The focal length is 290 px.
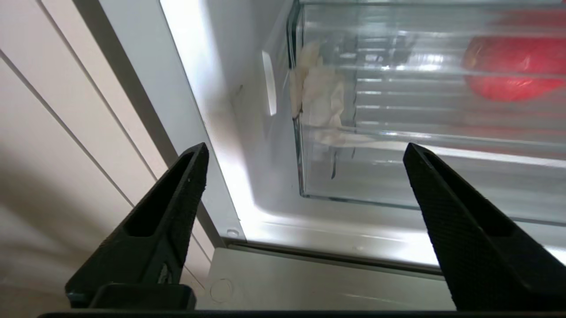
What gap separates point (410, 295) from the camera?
0.752 ft

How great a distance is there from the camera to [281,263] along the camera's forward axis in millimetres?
252

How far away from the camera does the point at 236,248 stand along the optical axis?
26.7cm

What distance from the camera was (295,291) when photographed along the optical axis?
23.7cm

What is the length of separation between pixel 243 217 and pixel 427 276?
16.2 centimetres

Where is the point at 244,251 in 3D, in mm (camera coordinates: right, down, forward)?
(-37, 86, 264)

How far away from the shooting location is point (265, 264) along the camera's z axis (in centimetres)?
25.2

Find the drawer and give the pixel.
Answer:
(398, 176)

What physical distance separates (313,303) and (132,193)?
235 millimetres

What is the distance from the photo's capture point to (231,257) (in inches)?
10.14

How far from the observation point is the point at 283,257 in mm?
255

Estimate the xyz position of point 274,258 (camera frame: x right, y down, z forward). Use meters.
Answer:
(-0.009, 0.089, 0.255)

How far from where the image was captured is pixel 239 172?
208mm
